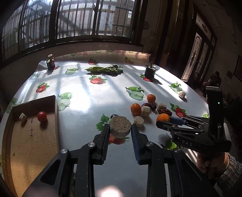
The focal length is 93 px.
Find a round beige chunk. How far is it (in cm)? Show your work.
Location: (120, 123)
Endpoints: (118, 138), (121, 116)
Size in pixels = sqrt((121 - 118)^2 + (138 - 116)^2) = 22 px
Physical size: about 3.1 cm
Distance from the camera = focal length * physical size / size in pixels = 93 * 3.1 / 22 = 13.1 cm
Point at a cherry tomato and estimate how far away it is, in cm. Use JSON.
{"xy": [42, 116], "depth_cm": 18.0}
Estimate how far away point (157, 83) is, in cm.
46.6
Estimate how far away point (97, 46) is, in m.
1.069
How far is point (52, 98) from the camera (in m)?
0.226
